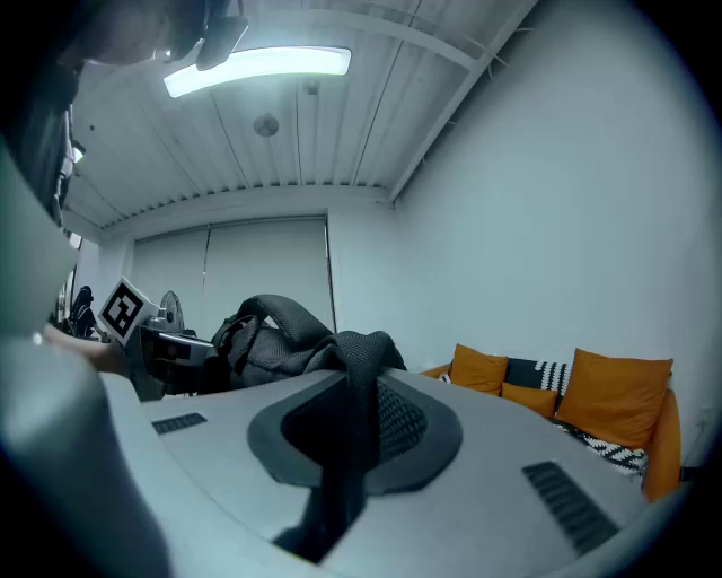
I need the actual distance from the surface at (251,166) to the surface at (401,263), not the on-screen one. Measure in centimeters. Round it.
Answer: 218 centimeters
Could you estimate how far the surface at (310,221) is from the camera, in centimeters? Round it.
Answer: 218 centimeters
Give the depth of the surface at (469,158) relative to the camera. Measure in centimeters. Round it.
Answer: 110 centimeters
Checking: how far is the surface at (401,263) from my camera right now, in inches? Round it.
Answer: 85 inches
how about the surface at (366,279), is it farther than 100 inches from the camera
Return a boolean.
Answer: false
